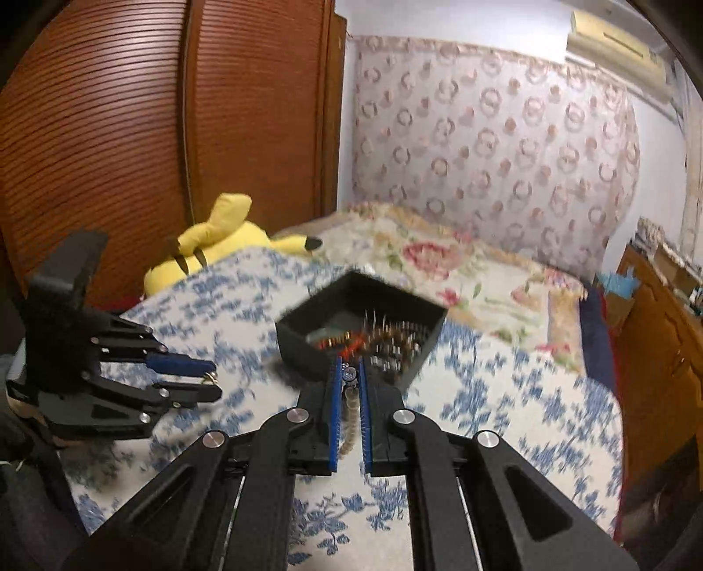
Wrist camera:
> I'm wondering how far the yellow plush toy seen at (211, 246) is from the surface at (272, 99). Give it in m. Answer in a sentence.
A string stretched from the surface at (272, 99) to the yellow plush toy seen at (211, 246) would measure 0.71m.
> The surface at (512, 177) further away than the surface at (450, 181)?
No
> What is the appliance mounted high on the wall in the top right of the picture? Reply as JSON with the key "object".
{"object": "air conditioner"}
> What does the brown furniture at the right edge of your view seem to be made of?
Wood
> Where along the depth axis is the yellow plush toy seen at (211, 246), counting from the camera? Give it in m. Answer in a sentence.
The yellow plush toy seen at (211, 246) sits 0.67m from the camera.
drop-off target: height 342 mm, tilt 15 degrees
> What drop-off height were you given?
342 mm
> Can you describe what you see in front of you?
A bedroom with a floral-covered bed holding a dark open box of jewelry-like items, with a yellow plush toy beside it and black grippers in the foreground.
